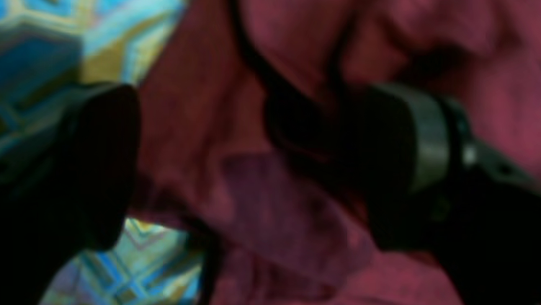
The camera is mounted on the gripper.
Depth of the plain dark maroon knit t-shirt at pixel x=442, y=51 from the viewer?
4.7 inches

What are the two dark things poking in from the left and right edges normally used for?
They look like a gripper's fingers, which are used for grasping and holding things.

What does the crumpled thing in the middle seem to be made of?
Soft woven or knit fabric

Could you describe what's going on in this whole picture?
A rumpled piece of dark red cloth fills most of the view, with folds and shadows running through it. It lies on a surface with a blue, yellow and whitish geometric pattern, seen at the left. Two dark, blurry gripper fingers reach in from either side.

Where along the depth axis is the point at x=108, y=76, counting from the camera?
4.9 inches

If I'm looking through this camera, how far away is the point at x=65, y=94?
4.9 inches

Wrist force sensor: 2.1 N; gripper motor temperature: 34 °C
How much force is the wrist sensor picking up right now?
The wrist force sensor is reading 2.1 N.

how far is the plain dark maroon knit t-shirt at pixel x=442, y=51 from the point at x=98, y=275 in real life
5.5 inches

